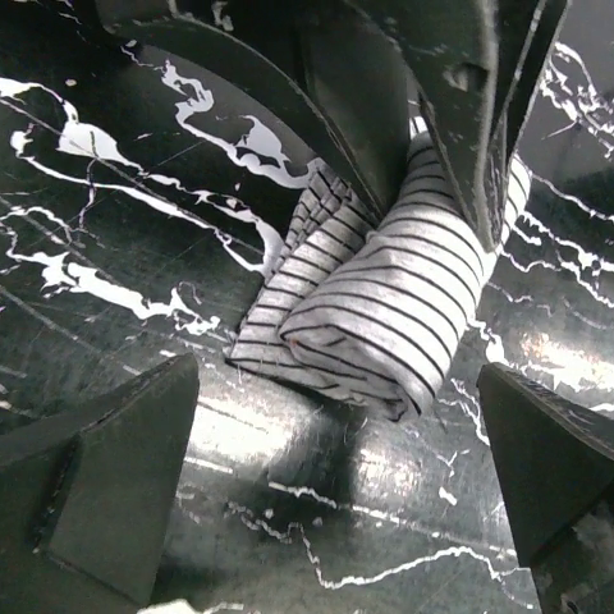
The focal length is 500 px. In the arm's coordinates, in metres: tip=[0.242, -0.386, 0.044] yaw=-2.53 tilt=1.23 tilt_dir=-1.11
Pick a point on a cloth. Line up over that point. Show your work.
Cloth: pixel (358, 319)
Spot straight below the gripper: (340, 376)
Gap right in the image ≈ -0.003 m
Gap up in the image ≈ 0.012 m
Image right, in the arm's axes = (cos(yaw), sin(yaw)) = (cos(-2.53), sin(-2.53)) = (-0.819, -0.574)
Image up, in the arm's axes = (-sin(yaw), cos(yaw)) = (0.574, -0.819)
Move = gap right × image right + gap up × image up = -0.003 × (-0.819, -0.574) + 0.012 × (0.574, -0.819) = (0.009, -0.008) m
Goal = tip + move = (0.242, -0.386) + (0.009, -0.008) = (0.251, -0.394) m
Distance to move = √(0.009² + (-0.008)²) = 0.012 m
Lined up before the move (within 0.02 m)? 0.012 < 0.02, so yes
